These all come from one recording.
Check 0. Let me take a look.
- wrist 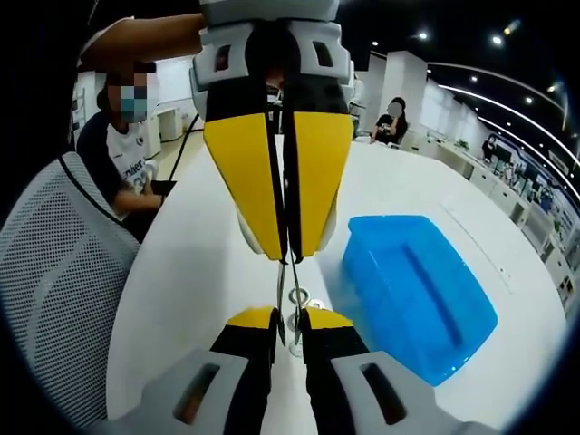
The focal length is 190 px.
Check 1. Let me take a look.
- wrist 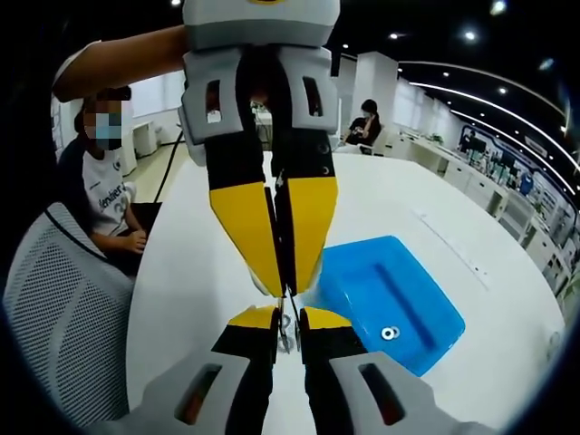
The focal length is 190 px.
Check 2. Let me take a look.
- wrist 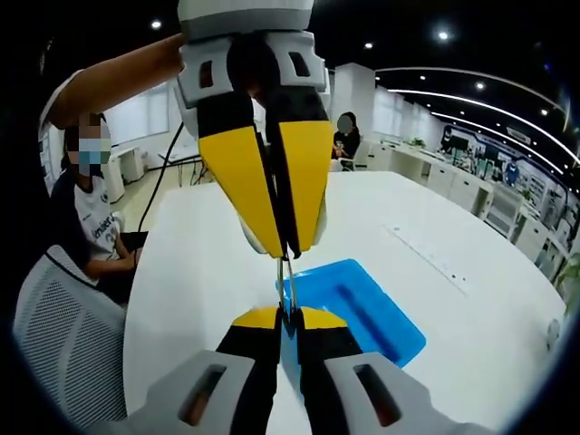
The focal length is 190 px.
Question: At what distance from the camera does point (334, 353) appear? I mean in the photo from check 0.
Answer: 0.061 m.

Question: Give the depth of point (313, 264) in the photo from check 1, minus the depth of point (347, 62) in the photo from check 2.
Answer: -3.017 m.

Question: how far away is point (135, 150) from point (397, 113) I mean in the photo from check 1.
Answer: 6.098 m.

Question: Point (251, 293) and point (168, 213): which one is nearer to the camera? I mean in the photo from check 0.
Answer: Point (251, 293).

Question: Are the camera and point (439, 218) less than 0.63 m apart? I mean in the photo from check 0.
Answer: Yes.

